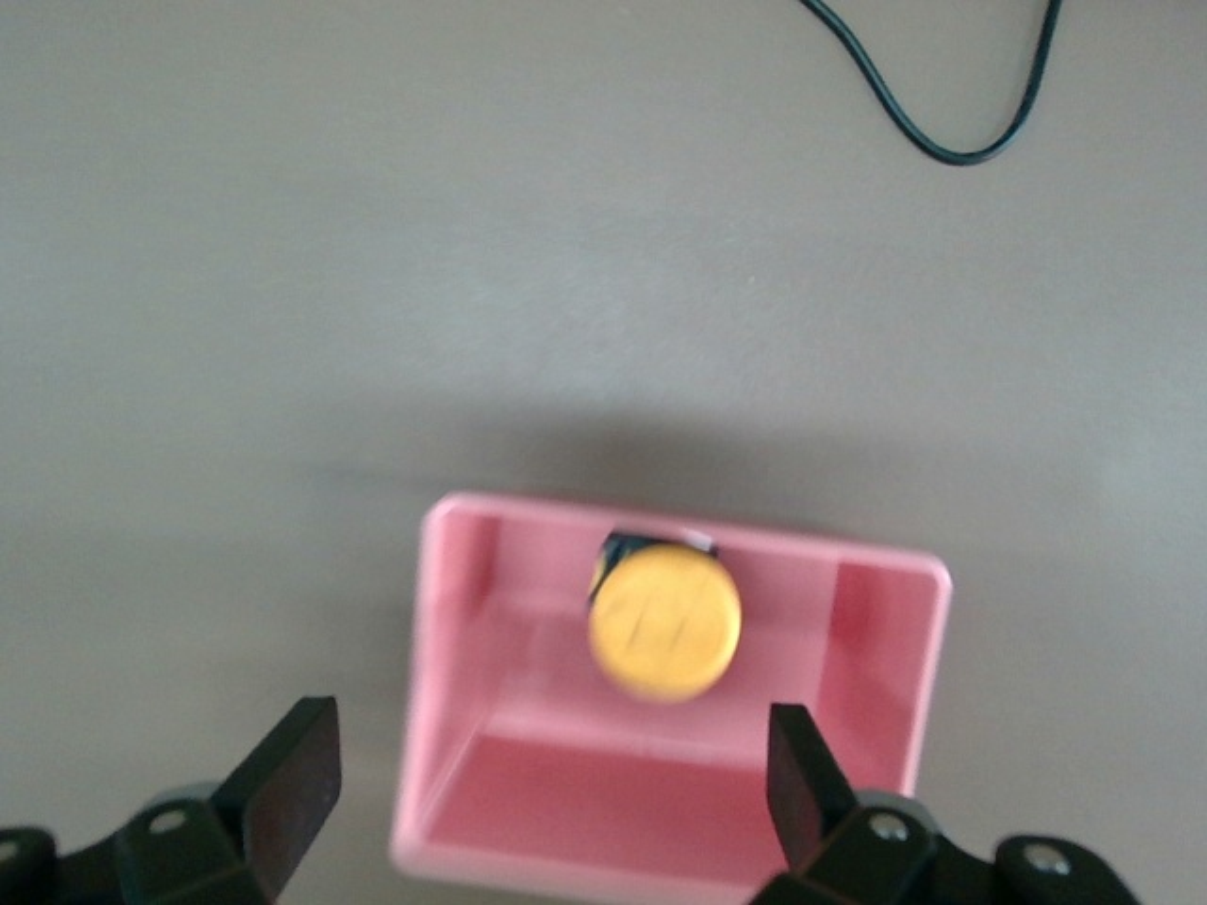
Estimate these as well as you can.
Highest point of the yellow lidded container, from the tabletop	82mm.
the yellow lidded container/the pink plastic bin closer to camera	The yellow lidded container.
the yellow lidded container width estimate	41mm.
